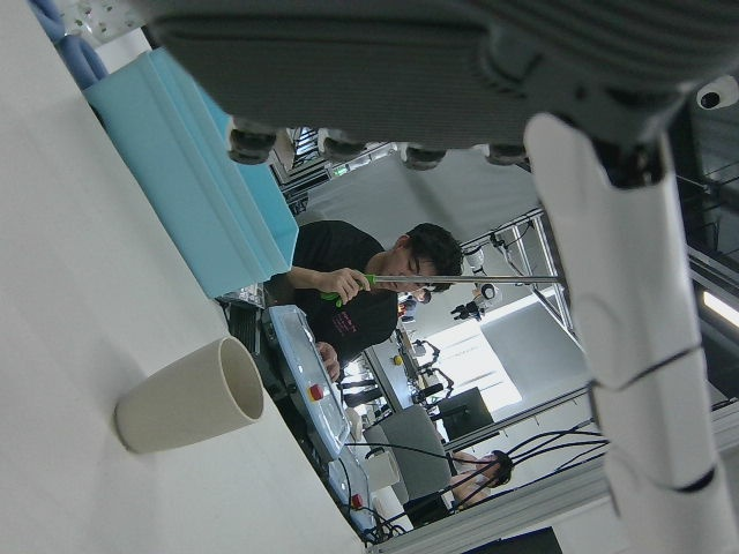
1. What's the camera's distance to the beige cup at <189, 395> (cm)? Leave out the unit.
42.4
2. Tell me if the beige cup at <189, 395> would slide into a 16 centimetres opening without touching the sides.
Yes.
